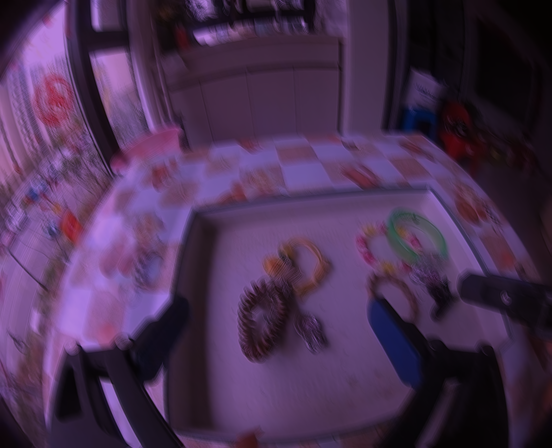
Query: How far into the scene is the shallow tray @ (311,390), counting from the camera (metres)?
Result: approximately 0.126 metres
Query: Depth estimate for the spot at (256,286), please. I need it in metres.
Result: approximately 0.162 metres
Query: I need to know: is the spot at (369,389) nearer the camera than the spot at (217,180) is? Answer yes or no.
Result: yes
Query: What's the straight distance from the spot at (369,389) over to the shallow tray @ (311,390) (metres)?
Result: approximately 0.045 metres
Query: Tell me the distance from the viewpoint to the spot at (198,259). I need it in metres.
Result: approximately 0.206 metres
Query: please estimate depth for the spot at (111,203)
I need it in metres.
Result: approximately 0.289 metres
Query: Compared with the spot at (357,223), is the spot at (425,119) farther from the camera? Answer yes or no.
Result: yes
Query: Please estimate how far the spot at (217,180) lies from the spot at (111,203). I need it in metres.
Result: approximately 0.206 metres
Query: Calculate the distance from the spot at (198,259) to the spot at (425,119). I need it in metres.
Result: approximately 1.716 metres
